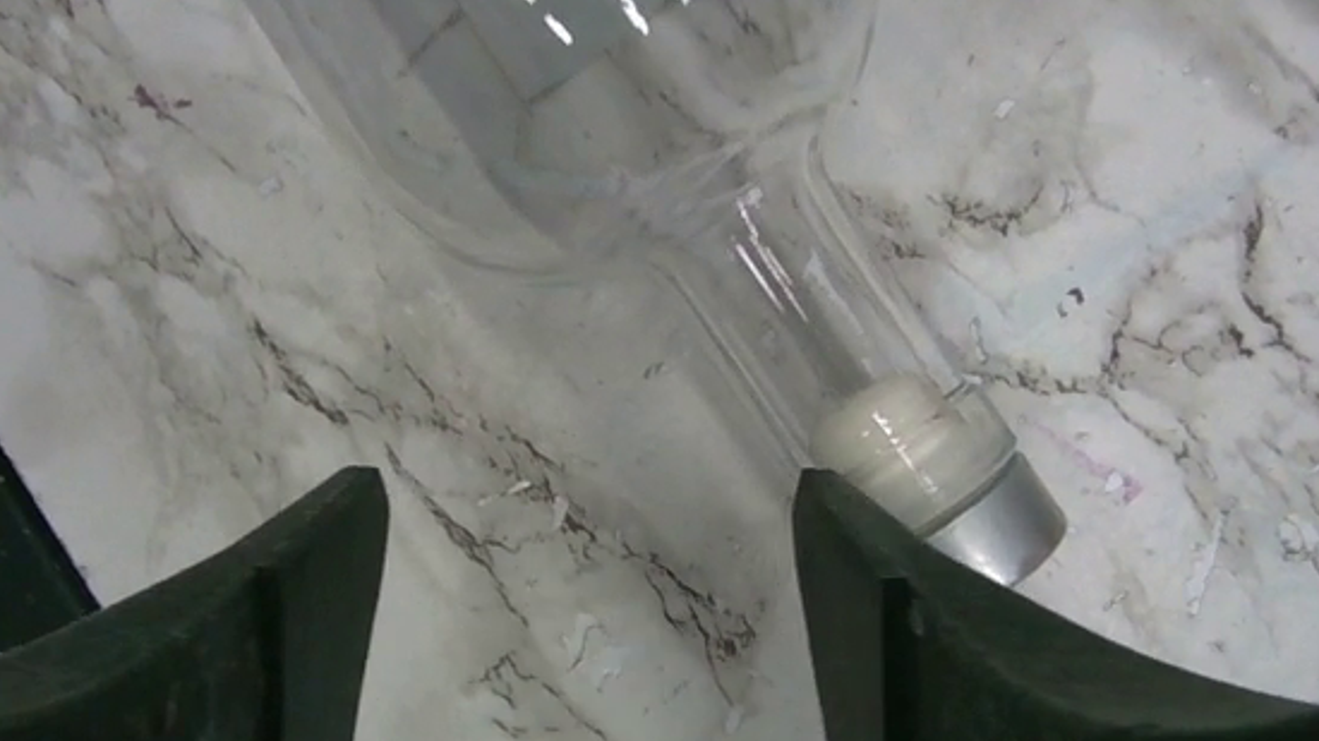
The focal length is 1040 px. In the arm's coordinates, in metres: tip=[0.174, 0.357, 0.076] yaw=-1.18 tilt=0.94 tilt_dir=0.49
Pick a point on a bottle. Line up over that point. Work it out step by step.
Bottle: at (672, 58)
Where the gripper would land: (651, 471)
Error right in the image: about 0.006 m
Error up in the image: about 0.084 m
Image right, in the arm's axes = (cos(yaw), sin(yaw)) = (cos(-1.18), sin(-1.18)) = (0.381, -0.925)
Image up, in the arm's axes = (-sin(yaw), cos(yaw)) = (0.925, 0.381)
Move = error right * image right + error up * image up = 0.006 * (0.381, -0.925) + 0.084 * (0.925, 0.381) = (0.080, 0.026) m
Goal = tip + move = (0.174, 0.357) + (0.080, 0.026) = (0.254, 0.383) m
Distance to move = sqrt(0.080^2 + 0.026^2) = 0.084 m
Already lined up (within 0.02 m)? 0.084 >= 0.02, so no
